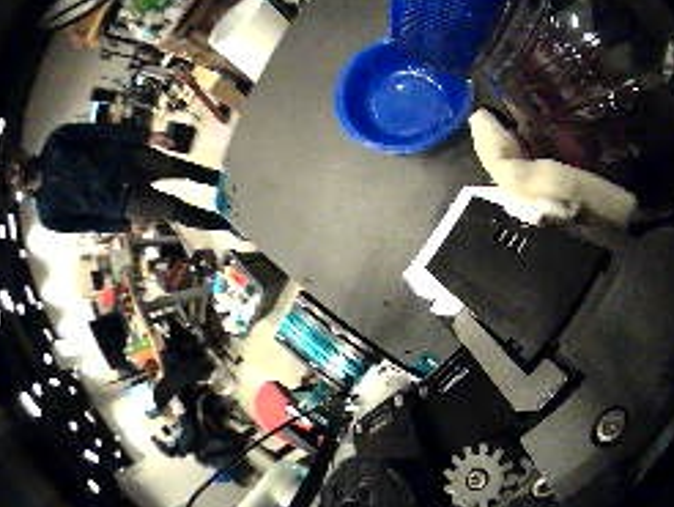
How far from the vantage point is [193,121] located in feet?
6.403

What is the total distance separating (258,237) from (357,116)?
291 millimetres

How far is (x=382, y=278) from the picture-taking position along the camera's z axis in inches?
12.24

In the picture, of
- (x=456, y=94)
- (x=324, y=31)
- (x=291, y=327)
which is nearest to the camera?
(x=456, y=94)

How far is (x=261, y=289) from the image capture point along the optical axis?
1.238 meters

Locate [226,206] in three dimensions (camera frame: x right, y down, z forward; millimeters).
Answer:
(-259, -101, 454)

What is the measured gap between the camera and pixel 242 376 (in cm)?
238.2

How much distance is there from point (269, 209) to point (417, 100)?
1.032 feet

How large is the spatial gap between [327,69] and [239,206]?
327mm

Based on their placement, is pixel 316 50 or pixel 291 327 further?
pixel 291 327

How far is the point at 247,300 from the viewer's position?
4.335ft

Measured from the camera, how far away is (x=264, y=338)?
1.988 m

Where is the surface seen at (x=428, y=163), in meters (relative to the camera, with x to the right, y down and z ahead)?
(0.123, -0.120, 0.252)

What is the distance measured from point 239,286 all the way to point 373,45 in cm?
140.0

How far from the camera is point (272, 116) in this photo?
0.360m

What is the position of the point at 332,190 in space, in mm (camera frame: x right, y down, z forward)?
(-8, -99, 325)

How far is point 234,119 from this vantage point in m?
1.614

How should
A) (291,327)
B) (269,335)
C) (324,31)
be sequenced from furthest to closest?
(269,335) > (291,327) > (324,31)

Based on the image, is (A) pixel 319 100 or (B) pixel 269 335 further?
(B) pixel 269 335

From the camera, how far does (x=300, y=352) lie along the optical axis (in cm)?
58.2

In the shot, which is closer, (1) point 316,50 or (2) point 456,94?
(2) point 456,94

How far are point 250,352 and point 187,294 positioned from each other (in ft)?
2.927

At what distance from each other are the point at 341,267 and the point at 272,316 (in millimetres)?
1730
